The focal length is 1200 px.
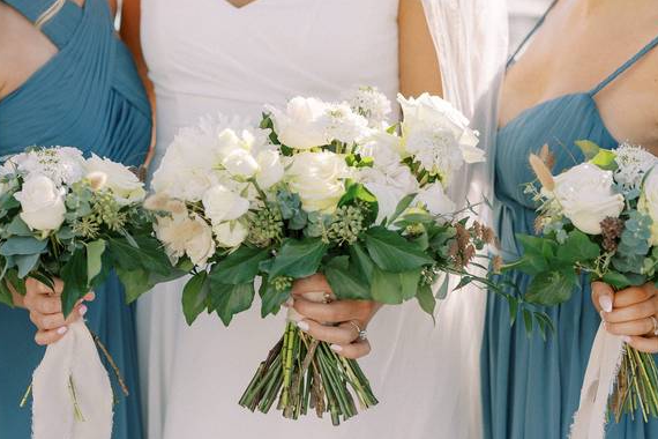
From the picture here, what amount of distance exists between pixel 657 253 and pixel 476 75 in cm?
109

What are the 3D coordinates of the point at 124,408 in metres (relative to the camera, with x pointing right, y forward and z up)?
(-0.64, 3.76, -0.59)

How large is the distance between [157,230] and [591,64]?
54.2 inches

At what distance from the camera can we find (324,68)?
3834 millimetres

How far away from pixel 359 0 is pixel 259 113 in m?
0.48

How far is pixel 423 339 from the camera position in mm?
3769

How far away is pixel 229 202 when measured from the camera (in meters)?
2.98

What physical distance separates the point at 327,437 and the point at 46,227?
1115mm

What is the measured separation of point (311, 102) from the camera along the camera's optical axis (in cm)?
321

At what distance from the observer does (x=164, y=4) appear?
392 centimetres

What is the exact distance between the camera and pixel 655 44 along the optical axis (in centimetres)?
333

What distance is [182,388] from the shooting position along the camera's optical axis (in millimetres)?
3745

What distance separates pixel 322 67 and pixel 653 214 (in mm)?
1313

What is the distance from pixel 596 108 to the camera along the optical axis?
343 cm

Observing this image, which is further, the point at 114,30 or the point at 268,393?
the point at 114,30

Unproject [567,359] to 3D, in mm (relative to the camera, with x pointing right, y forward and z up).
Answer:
(704, 3519, -414)

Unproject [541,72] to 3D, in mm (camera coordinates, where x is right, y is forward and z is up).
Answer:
(675, 3786, 466)

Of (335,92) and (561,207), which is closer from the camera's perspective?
(561,207)

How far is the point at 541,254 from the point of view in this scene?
120 inches

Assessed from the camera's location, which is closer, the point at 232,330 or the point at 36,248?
the point at 36,248

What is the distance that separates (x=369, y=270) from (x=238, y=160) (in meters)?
0.44
